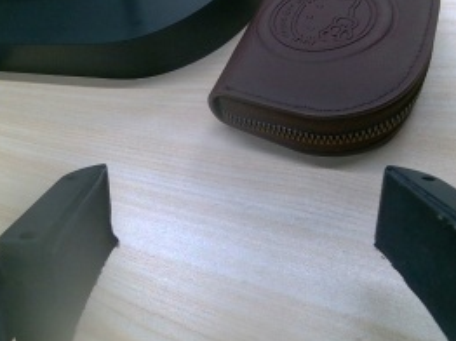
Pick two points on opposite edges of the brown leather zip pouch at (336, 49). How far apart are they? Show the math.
Real span: about 8.4 cm
Edges: (254, 17), (422, 84)
Span in the image = sqrt((422 - 254)^2 + (84 - 17)^2) = 181 px
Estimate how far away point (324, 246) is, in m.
0.146
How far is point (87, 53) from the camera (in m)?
0.223
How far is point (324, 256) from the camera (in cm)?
14.4
